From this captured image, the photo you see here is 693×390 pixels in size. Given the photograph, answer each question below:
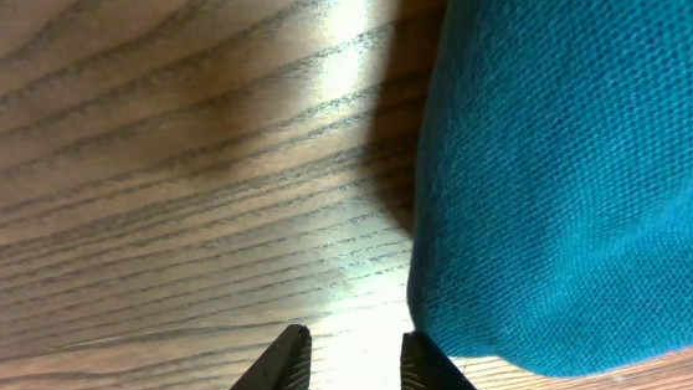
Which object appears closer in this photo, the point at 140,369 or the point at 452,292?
the point at 452,292

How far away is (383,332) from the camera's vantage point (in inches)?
5.98

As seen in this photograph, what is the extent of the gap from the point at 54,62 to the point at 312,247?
86 millimetres

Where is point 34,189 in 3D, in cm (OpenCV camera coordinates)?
(-8.7, -0.1, 11.4)

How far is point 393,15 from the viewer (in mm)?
111

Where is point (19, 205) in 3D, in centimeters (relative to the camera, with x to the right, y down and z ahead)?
(-9.2, 0.3, 11.5)

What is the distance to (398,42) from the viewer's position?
11.4cm

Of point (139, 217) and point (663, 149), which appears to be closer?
point (663, 149)

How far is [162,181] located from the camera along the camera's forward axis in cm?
11.8

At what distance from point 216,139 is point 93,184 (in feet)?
0.121

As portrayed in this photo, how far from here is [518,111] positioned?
0.288 feet

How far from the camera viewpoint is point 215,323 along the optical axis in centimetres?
13.9

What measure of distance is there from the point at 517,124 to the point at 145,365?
14.2 cm

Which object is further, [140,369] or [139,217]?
[140,369]

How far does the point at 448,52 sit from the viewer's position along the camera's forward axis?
9.5cm

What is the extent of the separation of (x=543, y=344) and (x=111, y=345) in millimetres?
138

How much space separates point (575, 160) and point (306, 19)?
7.6 cm

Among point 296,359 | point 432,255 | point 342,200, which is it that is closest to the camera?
point 296,359

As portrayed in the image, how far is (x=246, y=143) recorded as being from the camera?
0.118 m

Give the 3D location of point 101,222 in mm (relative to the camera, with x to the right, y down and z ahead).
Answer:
(-72, 8, 120)

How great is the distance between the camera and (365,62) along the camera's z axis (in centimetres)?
11.5

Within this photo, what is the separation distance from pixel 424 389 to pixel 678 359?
19.4cm

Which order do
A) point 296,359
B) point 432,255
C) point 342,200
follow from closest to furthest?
point 296,359 < point 432,255 < point 342,200
